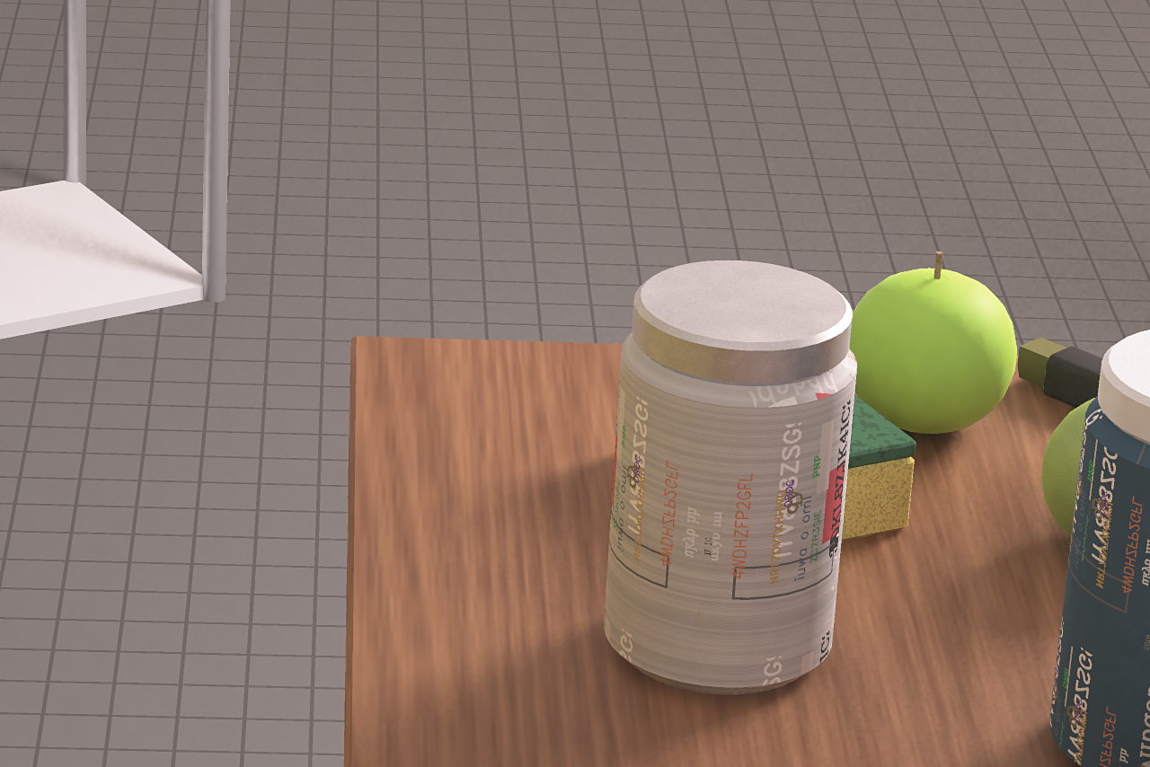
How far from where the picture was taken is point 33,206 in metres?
3.231

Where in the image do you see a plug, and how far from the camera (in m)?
(1060,371), 1.480 m

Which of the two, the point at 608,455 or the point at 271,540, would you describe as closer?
the point at 608,455

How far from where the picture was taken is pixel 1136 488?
46.27 inches

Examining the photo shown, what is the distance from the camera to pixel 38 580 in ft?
8.709

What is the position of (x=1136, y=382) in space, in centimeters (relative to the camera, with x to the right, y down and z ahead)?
(17.0, 0.0, 117.8)

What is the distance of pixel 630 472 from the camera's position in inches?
49.07

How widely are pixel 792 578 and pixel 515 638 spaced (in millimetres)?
102

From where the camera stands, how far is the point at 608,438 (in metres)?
1.436

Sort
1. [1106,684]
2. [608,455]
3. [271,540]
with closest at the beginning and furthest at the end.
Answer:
1. [1106,684]
2. [608,455]
3. [271,540]

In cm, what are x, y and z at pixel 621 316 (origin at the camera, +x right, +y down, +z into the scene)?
(3.7, -5.3, 311.6)

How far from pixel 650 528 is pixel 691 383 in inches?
2.11

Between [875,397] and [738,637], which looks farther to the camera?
[875,397]

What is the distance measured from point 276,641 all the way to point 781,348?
1418 millimetres

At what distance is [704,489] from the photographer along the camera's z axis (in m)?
1.229

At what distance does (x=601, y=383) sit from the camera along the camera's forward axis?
1480 millimetres

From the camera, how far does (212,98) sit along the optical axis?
3028 millimetres

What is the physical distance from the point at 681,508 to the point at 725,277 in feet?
0.259
